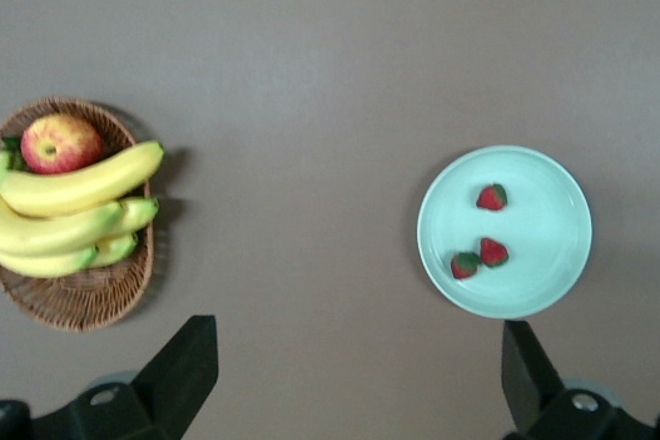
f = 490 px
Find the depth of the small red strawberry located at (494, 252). 55.8 centimeters.
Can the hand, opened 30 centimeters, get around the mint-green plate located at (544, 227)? Yes.
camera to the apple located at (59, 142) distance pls 52.2 centimeters.
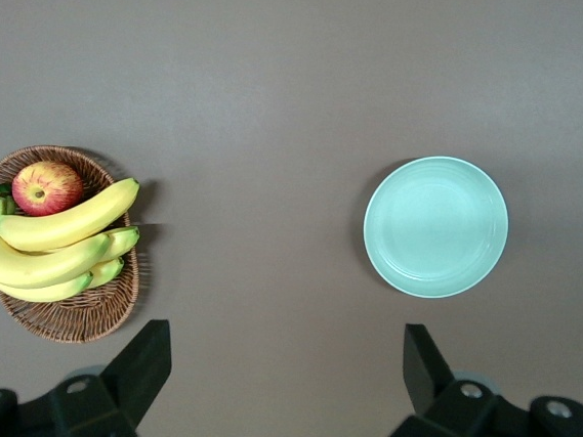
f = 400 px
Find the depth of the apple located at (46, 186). 48.4 centimeters.
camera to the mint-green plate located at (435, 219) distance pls 56.0 centimeters.
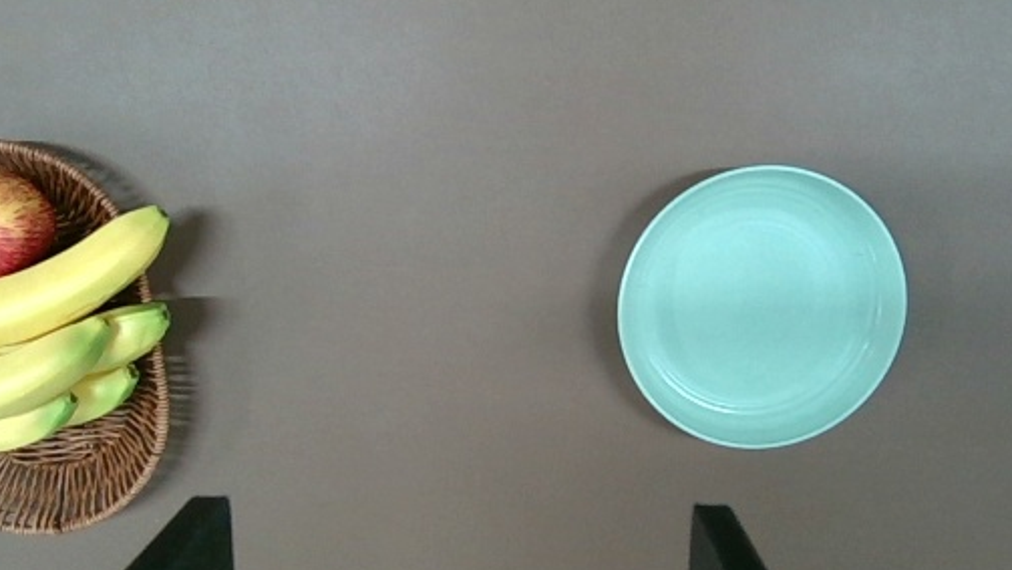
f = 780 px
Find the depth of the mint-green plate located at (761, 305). 55.2 centimeters.
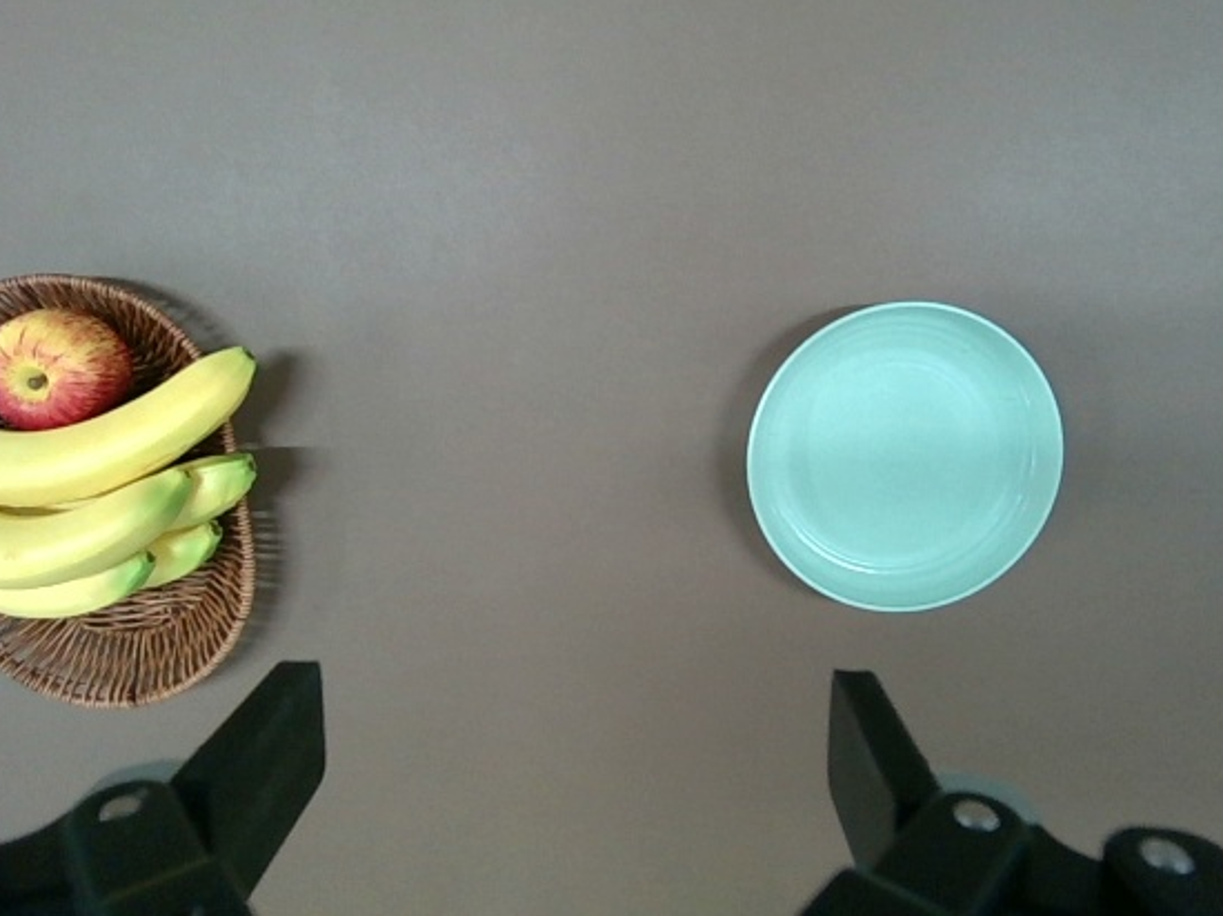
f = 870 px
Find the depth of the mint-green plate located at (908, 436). 55.5 centimeters.
